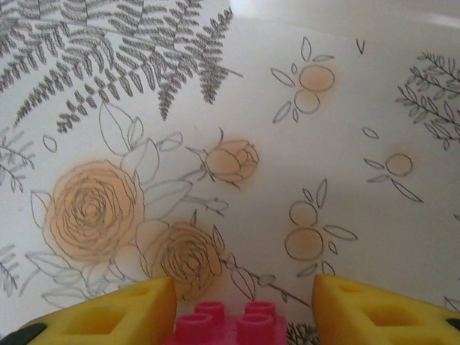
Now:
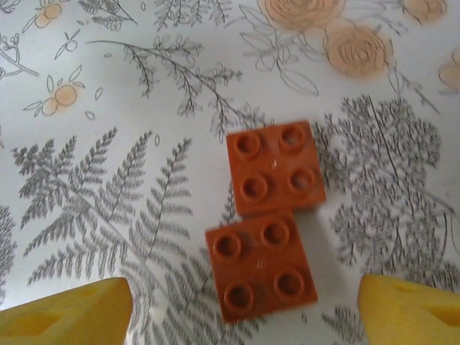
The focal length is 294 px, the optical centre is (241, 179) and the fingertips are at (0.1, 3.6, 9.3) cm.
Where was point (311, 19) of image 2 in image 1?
[115, 237]
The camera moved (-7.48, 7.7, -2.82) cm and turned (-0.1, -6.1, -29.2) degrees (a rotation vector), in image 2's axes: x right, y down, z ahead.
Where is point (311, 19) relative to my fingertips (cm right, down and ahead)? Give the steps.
In image 1: (115, 237)
Lens distortion: small
Without the rotation = (115, 237) rotated by (0.1, 6.1, 29.2) degrees = (138, 176)
Shift in x = 138 − 311 = -173 px
Pixels from centre = 138 − 241 = -103 px
Depth = (focal length × move right − pixels from centre × move ahead) ÷ shift = (294 × (-7.48) − (-103) × (-2.82)) ÷ (-173) = (-2199.12 − 290.46) ÷ (-173) = -2489.58 ÷ (-173) = 14.4 cm
Right of the camera = (x − centre x) × depth ÷ focal length = (311 − 241) × 14.4 ÷ 294 = 3.4 cm
Down from the camera = (y − centre y) × depth ÷ focal length = (19 − 179) × 14.4 ÷ 294 = -7.8 cm
Offset = (right, down, depth) − fingertips = (3.4, -7.8, 14.4) − (0.1, 3.6, 9.3) = (3.3, -11.4, 5.1) cm
Would closing now pinch that exact spot? no
